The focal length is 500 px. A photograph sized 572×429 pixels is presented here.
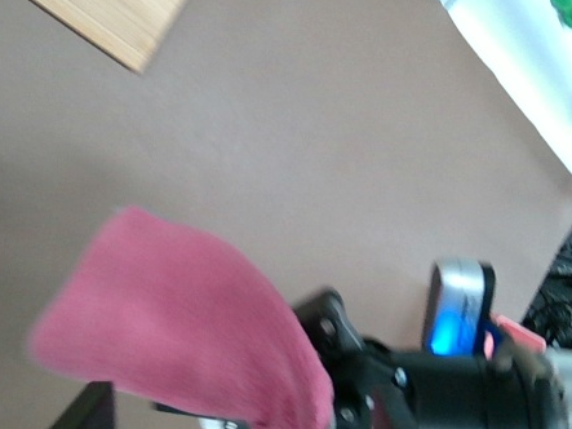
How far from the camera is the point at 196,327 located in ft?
0.64

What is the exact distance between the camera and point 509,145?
1013mm

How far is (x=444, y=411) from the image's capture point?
0.695ft

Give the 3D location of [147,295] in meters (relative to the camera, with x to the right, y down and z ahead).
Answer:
(-0.056, 0.032, 0.199)

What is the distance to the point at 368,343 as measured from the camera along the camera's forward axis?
240mm

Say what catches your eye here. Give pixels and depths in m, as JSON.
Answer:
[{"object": "cloth", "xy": [181, 327], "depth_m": 0.193}]

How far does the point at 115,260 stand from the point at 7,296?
0.42 metres

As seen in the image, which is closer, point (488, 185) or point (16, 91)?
point (16, 91)

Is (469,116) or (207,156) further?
(469,116)

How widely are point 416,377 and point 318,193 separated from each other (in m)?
0.55

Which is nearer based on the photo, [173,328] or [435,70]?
[173,328]

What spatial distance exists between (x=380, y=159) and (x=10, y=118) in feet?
1.75

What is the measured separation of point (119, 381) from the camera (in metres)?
0.19

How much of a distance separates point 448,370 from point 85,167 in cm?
46.5

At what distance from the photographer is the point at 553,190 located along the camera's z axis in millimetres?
1163

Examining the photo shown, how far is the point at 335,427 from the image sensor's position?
202 millimetres

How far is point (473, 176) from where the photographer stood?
97.3 centimetres

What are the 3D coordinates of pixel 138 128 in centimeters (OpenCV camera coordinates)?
(-17.2, -10.0, 58.2)
